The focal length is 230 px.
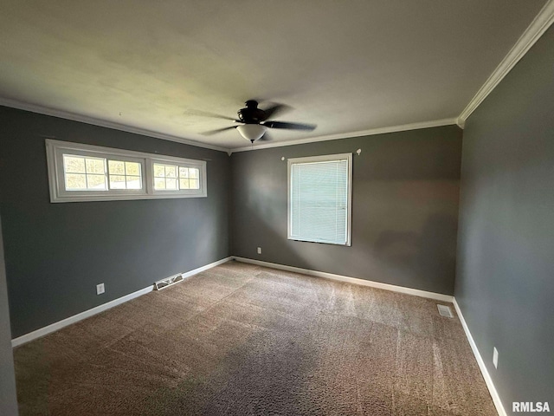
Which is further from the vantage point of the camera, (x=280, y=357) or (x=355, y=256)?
(x=355, y=256)

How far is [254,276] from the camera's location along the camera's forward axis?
4.05 meters

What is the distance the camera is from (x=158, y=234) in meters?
3.59

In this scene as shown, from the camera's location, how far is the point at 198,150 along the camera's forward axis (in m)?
4.20

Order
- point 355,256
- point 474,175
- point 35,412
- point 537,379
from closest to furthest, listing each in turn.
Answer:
point 537,379 → point 35,412 → point 474,175 → point 355,256

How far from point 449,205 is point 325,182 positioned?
69.2 inches

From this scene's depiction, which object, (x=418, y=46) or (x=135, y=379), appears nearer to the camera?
(x=418, y=46)

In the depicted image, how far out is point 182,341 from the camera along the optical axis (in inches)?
91.4

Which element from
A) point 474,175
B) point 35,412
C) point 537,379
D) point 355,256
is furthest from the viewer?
point 355,256

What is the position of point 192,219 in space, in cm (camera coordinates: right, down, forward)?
(-154, 21, 414)

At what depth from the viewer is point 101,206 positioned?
2904 mm

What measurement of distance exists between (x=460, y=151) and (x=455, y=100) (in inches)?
36.0

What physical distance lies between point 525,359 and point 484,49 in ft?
6.16

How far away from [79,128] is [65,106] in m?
0.39

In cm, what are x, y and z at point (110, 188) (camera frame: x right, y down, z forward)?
(-220, -26, 300)

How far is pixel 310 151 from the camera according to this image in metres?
3.96

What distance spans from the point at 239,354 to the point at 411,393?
56.7 inches

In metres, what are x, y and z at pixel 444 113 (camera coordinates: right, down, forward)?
(1.97, -1.12, 2.67)

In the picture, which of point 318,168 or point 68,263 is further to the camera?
point 318,168

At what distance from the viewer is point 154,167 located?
3533 mm

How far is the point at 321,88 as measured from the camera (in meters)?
1.99

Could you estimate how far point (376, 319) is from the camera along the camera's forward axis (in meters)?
2.70

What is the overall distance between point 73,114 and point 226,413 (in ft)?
11.0
